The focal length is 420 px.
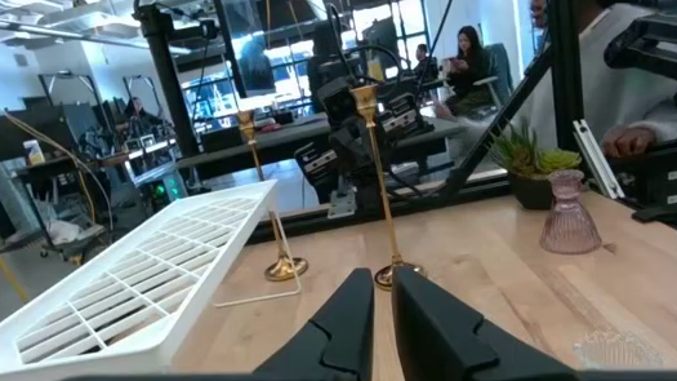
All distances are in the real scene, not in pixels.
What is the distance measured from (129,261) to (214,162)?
0.788m

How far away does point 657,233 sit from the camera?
491 millimetres

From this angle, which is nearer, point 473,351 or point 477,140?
point 473,351

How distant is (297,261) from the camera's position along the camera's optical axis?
63.8 cm

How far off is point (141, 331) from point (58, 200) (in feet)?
15.443

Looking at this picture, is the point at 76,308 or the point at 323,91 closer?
the point at 76,308

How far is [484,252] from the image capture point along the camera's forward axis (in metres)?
0.545

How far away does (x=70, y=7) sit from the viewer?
454.5cm

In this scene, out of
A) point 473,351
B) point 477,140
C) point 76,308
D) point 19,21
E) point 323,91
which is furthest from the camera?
point 19,21

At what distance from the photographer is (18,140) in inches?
151.99

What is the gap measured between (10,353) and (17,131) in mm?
4619

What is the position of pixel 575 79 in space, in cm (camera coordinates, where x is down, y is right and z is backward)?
(-17.6, 37.7, -66.7)

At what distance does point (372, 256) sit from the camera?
2.006 ft

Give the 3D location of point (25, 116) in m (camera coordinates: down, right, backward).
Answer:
(-0.688, -2.940, -3.912)

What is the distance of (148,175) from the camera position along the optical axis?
4.707 m

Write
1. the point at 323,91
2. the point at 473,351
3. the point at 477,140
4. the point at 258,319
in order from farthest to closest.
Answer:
the point at 477,140
the point at 323,91
the point at 258,319
the point at 473,351

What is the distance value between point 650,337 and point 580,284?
0.318 ft

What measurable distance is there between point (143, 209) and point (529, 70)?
4.470 metres

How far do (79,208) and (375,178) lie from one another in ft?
14.374

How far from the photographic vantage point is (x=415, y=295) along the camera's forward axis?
85mm

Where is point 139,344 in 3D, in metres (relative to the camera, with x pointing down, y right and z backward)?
(0.073, -0.095, -0.196)

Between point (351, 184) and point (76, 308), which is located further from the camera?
point (351, 184)

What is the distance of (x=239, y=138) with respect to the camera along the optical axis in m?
1.139
